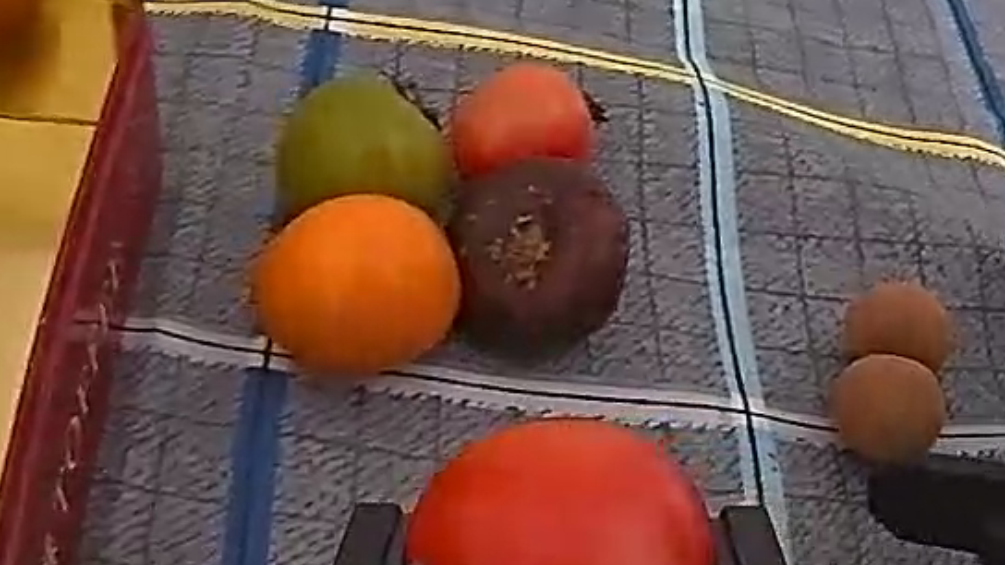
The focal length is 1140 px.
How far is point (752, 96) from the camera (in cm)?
32.4
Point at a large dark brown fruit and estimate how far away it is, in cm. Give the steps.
Pixel: (545, 240)
Endpoints: (539, 159), (539, 355)
Size in the image = 355 - 159 = 196 px
Real size ~ 4.2 cm
Depth = focal length * real size / size in the image = 1140 * 4.2 / 196 = 24.4 cm
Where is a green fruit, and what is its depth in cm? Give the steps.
Pixel: (350, 141)
Endpoints: (277, 148), (447, 144)
Size in the image = sqrt((447 - 277)**2 + (148 - 144)**2) = 170 px
Real size ~ 3.7 cm
Depth = focal length * real size / size in the image = 1140 * 3.7 / 170 = 24.8 cm
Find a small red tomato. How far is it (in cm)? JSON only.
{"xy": [566, 541], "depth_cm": 10.6}
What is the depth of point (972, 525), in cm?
18.6
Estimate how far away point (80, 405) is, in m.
0.19
